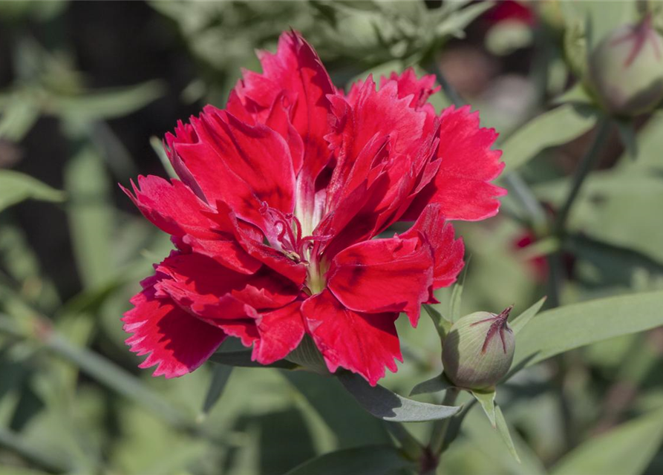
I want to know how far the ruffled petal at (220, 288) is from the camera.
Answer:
That's 5.6 inches.
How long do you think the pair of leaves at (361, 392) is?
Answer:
close to 1.2 inches
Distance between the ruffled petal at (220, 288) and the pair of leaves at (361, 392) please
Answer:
I'd say 0.8 inches.
